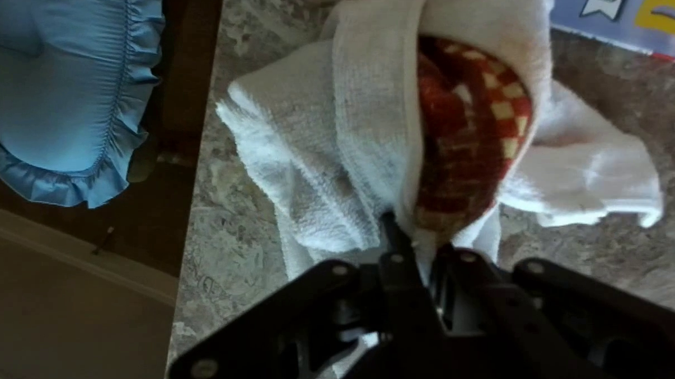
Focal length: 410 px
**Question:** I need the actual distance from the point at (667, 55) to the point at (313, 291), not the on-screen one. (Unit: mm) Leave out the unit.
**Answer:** 202

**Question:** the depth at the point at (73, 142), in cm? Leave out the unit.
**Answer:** 44.9

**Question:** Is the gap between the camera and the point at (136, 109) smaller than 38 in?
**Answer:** Yes.

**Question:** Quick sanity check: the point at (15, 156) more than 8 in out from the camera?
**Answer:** Yes.

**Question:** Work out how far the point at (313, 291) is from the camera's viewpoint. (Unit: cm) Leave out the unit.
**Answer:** 10.9

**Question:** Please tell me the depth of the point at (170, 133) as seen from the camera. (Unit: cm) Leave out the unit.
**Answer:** 58.8

